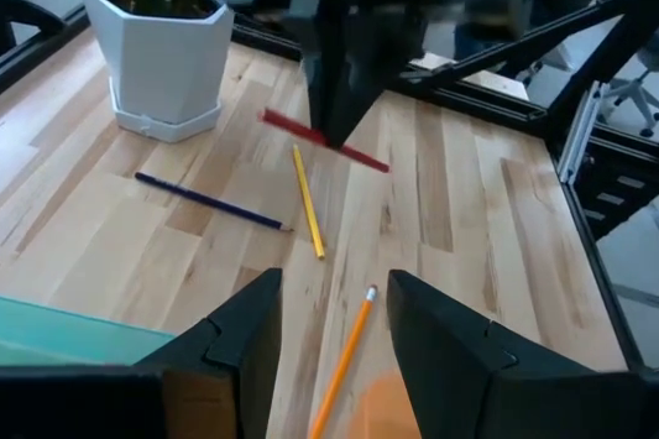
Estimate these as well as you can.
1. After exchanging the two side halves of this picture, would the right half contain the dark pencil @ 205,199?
yes
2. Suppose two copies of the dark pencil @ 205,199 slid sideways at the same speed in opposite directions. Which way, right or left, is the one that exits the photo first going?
left
